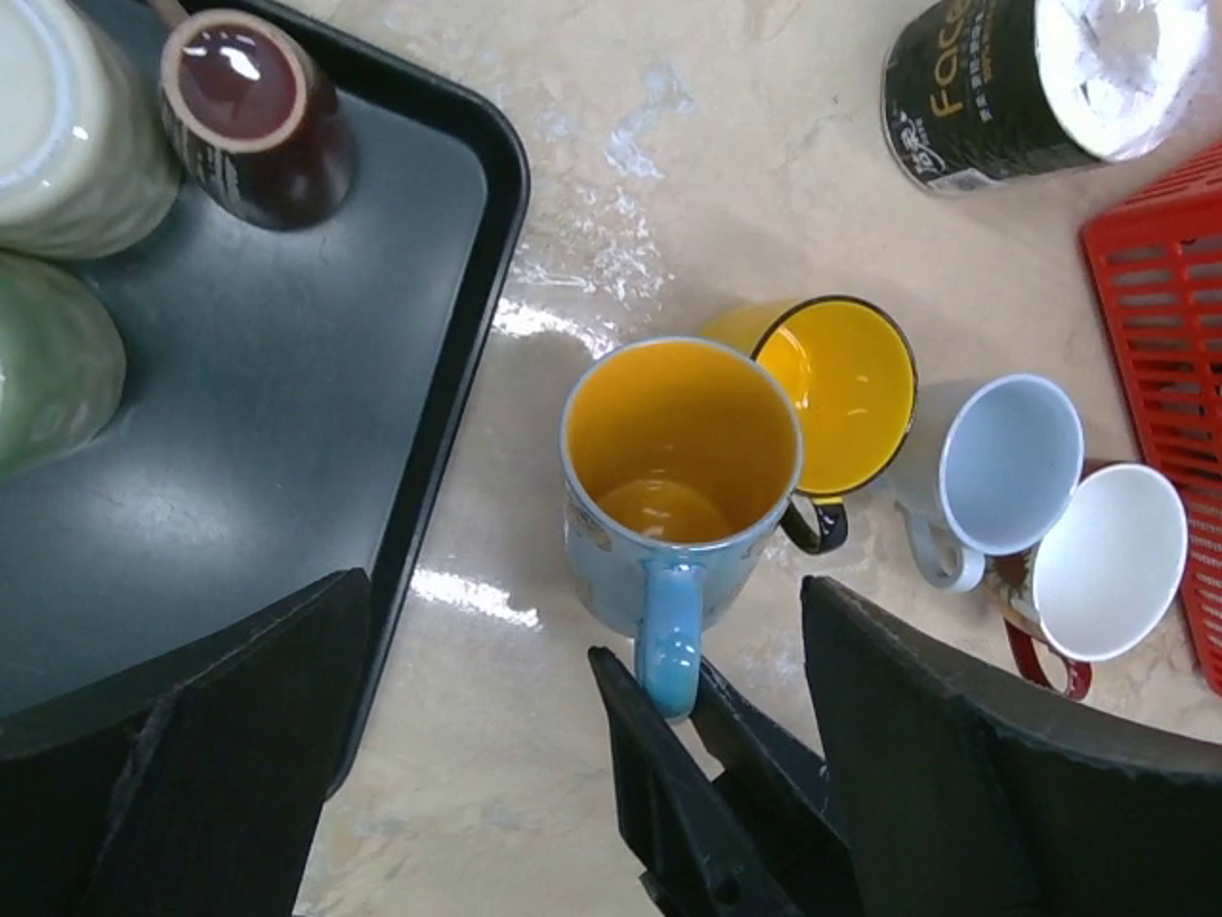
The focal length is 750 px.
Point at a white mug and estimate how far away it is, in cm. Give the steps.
Pixel: (1011, 459)
Edge pixels: (899, 505), (1080, 440)
Apparent span = sqrt((1080 - 899)**2 + (505 - 440)**2) = 192 px
Actual span ~ 9.0 cm
Depth = focal length * actual span / apparent span = 750 * 9.0 / 192 = 35.2 cm
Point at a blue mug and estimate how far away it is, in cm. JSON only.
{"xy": [669, 478], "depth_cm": 32.4}
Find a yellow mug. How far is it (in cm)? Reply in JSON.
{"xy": [841, 392], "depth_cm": 37.2}
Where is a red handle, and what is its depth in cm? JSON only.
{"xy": [1077, 679], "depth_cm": 41.3}
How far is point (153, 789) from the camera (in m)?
0.077
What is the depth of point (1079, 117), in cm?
31.1
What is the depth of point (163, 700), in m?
0.083
